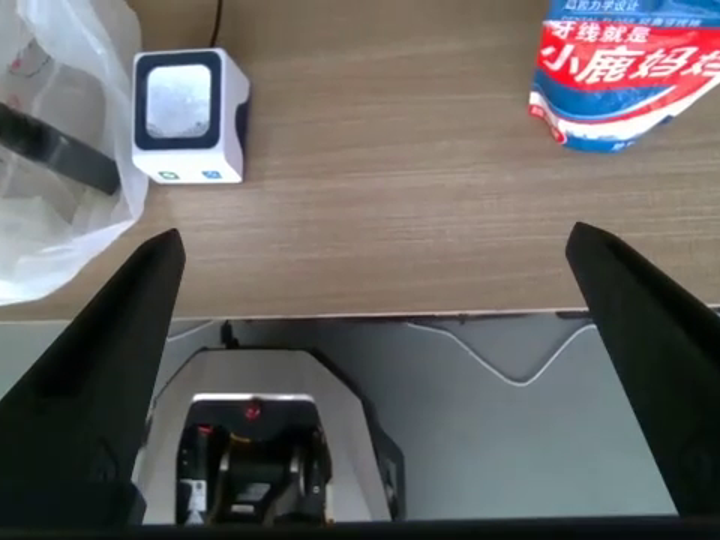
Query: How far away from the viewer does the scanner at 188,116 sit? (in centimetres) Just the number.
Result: 44.0
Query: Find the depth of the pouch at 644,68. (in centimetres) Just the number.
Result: 35.7
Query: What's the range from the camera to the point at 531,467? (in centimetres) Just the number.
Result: 111.4
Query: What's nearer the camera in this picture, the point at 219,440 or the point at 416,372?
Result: point at 219,440
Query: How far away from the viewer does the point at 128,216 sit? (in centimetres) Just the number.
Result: 45.1
